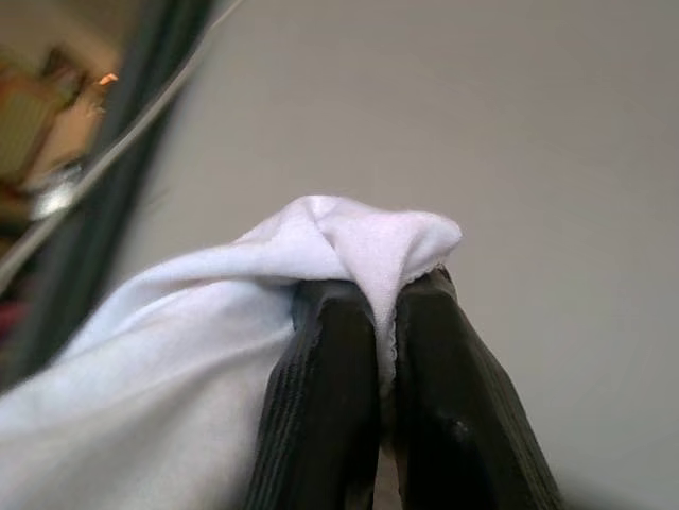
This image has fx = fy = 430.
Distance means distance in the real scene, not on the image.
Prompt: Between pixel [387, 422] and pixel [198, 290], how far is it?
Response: Close to 4.8 cm.

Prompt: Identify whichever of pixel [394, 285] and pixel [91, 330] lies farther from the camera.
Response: Pixel [91, 330] is more distant.

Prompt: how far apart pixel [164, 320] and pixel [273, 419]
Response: Estimated: 3.8 cm.

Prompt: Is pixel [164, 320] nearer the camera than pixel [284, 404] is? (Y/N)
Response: N.

